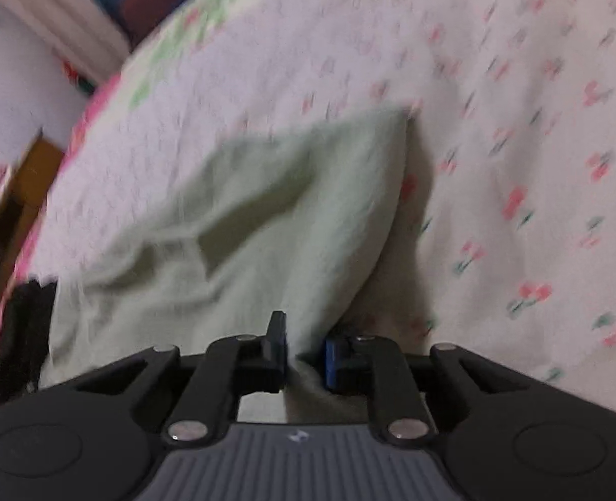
Q1. Next: the surface at [460, 366] or the surface at [98, 243], which is closer to the camera?
A1. It looks like the surface at [460, 366] is nearer.

Q2. What depth does the camera see the surface at [24, 190] at?
A2. Somewhere near 1320 mm.

Q3. Is the surface at [57, 465] further away from the camera than the surface at [45, 354]?
A3. No

Q4. Looking at this photo, what's the depth of the surface at [442, 185]?
A4. Estimated at 163 mm.

Q5. the depth at the surface at [149, 177]?
A5. Depth: 411 mm.

Q6. What is the Euclidean distance between the surface at [460, 366] and the surface at [98, 243]?
A6. 452 mm or so.

Q7. In three-dimensional space, how far apart are the surface at [149, 177] and the surface at [24, 190]?
A7. Just about 1420 mm.

